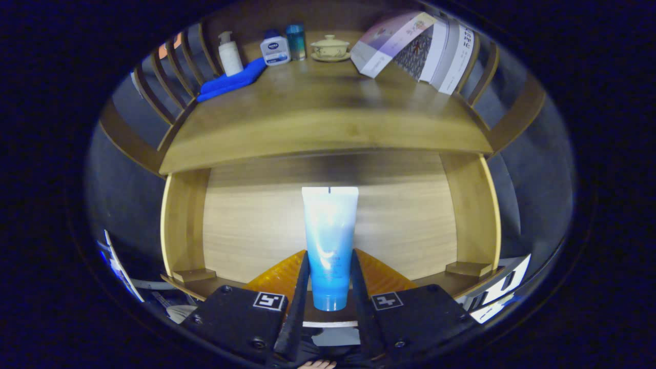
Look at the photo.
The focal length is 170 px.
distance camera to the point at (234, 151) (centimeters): 15.7
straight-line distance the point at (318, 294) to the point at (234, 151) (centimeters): 18.8
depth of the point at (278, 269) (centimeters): 9.8
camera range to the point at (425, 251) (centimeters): 20.7
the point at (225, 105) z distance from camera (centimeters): 19.9
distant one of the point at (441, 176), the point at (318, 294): point at (441, 176)
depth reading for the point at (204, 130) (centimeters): 17.7
